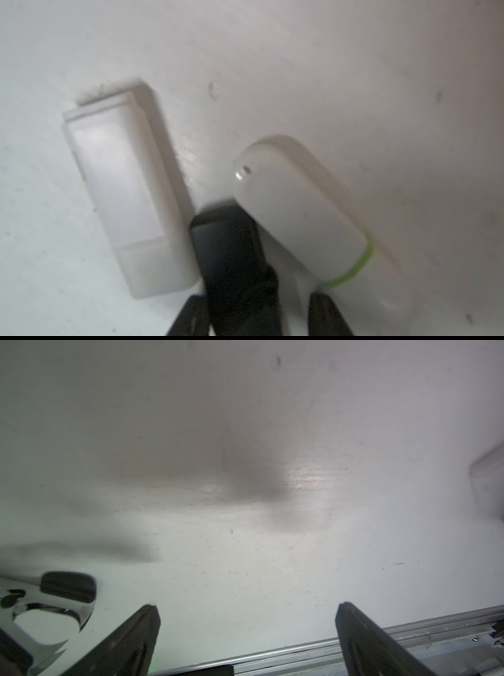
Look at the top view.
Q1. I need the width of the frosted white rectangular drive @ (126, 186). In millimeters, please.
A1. 21

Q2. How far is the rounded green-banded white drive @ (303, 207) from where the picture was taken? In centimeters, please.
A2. 8.3

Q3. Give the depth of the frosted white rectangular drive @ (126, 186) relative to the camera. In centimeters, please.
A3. 8.2

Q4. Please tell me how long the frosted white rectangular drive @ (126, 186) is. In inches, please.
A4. 2.1

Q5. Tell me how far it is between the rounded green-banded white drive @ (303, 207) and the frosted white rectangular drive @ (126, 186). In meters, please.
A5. 0.045

